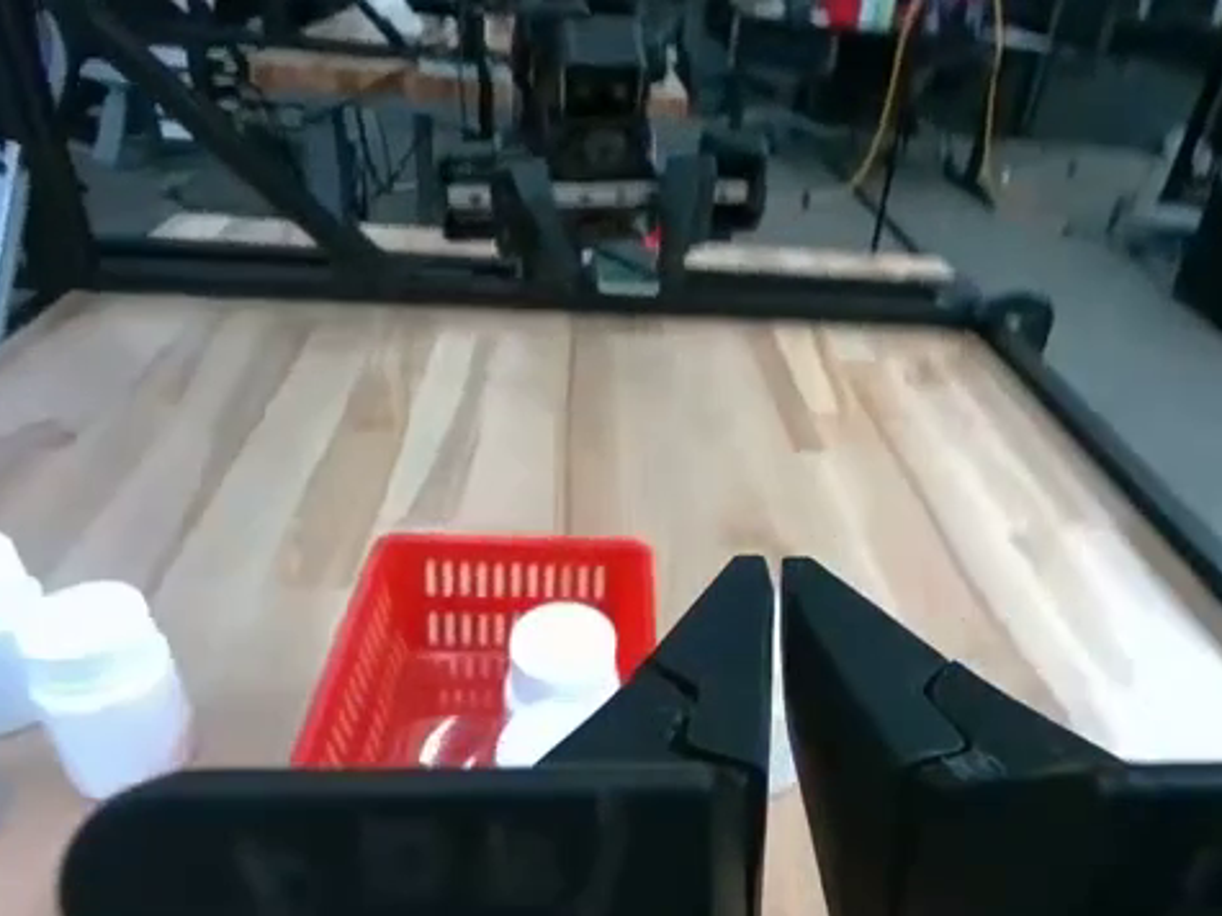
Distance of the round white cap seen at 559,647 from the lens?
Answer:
About 11.1in.
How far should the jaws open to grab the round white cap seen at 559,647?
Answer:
Probably around 1.4in.
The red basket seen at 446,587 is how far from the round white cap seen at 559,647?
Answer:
About 3.7in apart.
